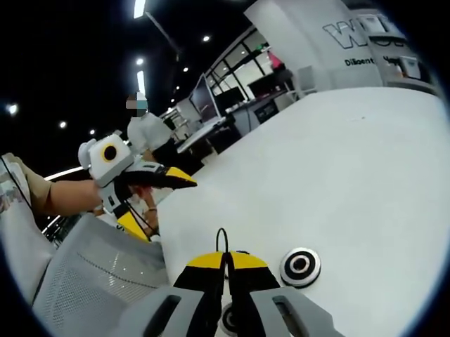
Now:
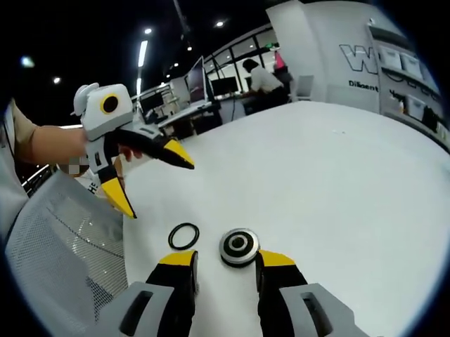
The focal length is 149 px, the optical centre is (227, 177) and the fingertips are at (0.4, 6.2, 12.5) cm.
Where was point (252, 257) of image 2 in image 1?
[315, 275]
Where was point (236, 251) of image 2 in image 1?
[299, 273]
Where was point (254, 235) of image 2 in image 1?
[314, 252]
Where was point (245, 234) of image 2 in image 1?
[304, 253]
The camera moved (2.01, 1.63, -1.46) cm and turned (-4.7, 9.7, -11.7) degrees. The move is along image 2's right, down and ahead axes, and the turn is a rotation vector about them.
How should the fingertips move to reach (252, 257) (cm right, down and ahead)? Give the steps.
Same point in image 1: (315, 275)
Lens distortion: too large to triangulate
Depth ≈ 13.0 cm
Right of the camera ≈ 2.5 cm
Down from the camera ≈ 7.8 cm
Offset = (right, down, depth) − fingertips = (2.5, 7.8, 13.0) − (0.4, 6.2, 12.5) = (2.1, 1.6, 0.5) cm
Between the fingers? maybe
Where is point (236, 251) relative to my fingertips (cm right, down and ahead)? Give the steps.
Same point in image 1: (299, 273)
Lens distortion: too large to triangulate
Depth ≈ 13.4 cm
Right of the camera ≈ 0.9 cm
Down from the camera ≈ 7.3 cm
Offset = (right, down, depth) − fingertips = (0.9, 7.3, 13.4) − (0.4, 6.2, 12.5) = (0.5, 1.1, 0.9) cm
Between the fingers? maybe
